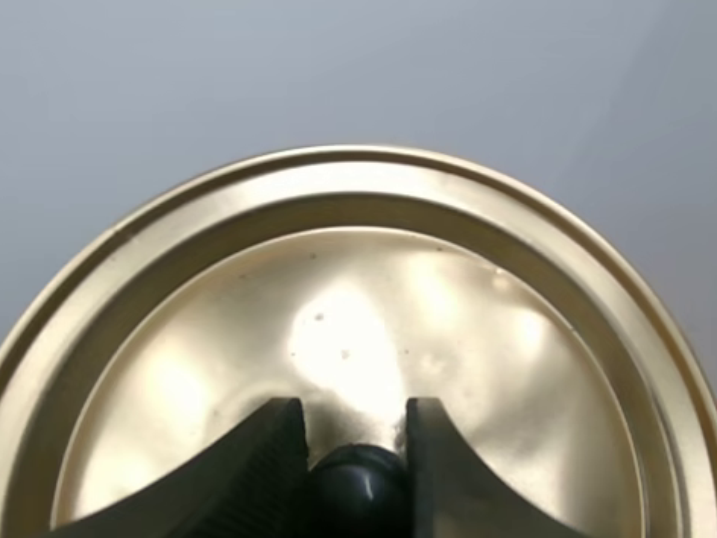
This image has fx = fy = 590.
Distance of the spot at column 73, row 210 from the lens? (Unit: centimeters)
I'd estimate 36.7 cm.

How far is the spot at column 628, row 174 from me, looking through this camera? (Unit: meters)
Around 0.493 m.

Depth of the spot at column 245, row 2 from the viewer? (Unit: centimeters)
36.4 cm, roughly.

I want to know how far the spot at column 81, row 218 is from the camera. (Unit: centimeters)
Roughly 36.9 cm from the viewpoint.

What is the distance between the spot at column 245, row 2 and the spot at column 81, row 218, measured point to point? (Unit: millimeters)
Roughly 162 mm in a straight line.

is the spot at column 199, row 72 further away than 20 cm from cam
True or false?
true

